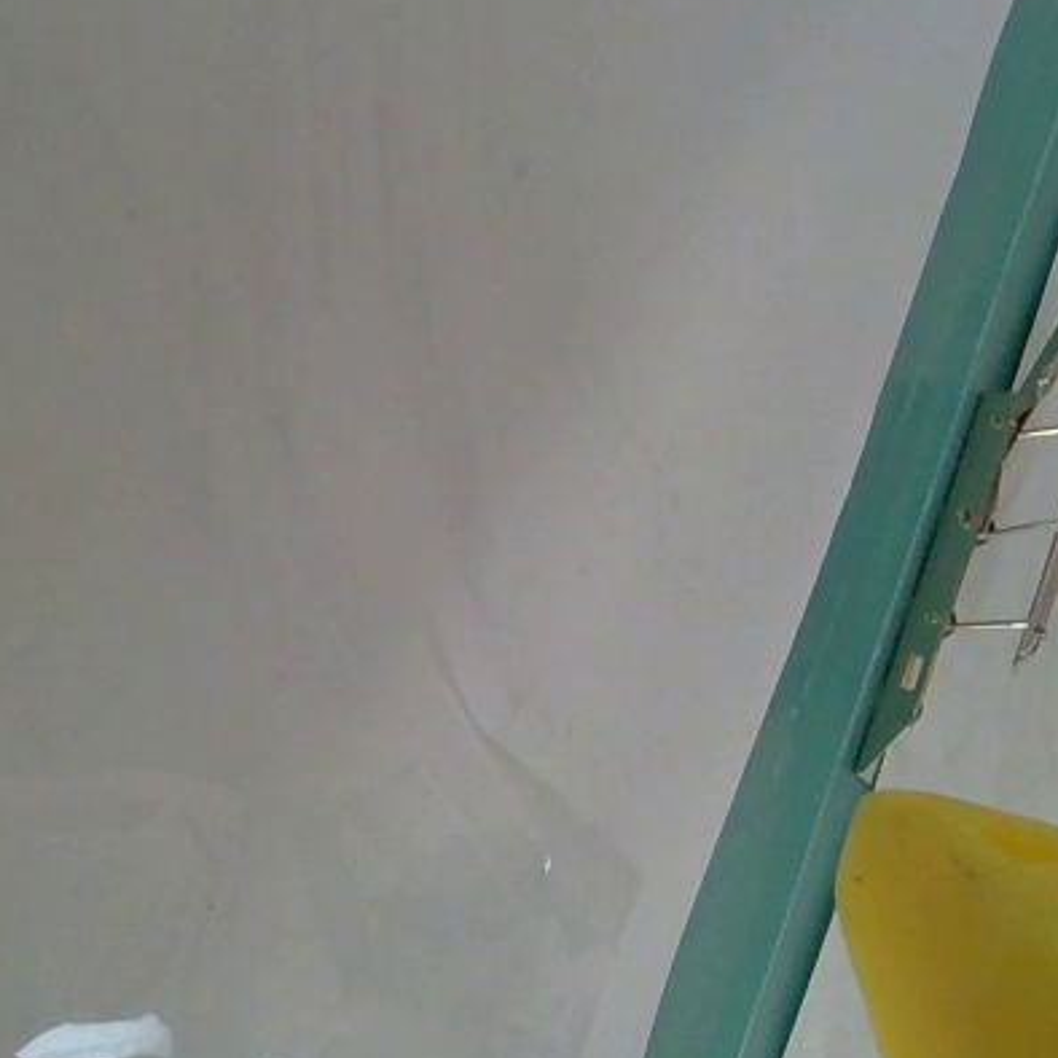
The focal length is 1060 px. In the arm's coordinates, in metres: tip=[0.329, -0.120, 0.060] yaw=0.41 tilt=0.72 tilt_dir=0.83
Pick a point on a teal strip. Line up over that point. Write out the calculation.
Teal strip: pixel (763, 906)
Spot straight below the gripper: (147, 672)
Error right in the picture ≈ 0.146 m
Error up in the picture ≈ -0.093 m
Picture right, in the arm's axes = (cos(yaw), sin(yaw)) = (cos(0.41), sin(0.41)) = (0.917, 0.399)
Picture up, in the arm's axes = (-sin(yaw), cos(yaw)) = (-0.399, 0.917)
Move = error right × picture right + error up × picture up = 0.146 × (0.917, 0.399) + (-0.093) × (-0.399, 0.917) = (0.171, -0.027) m
Target = tip + move = (0.329, -0.120) + (0.171, -0.027) = (0.500, -0.147) m
Distance to move = √(0.171² + (-0.027)²) = 0.173 m
Lined up before the move (within 0.02 m)? 0.173 ≥ 0.02, so no
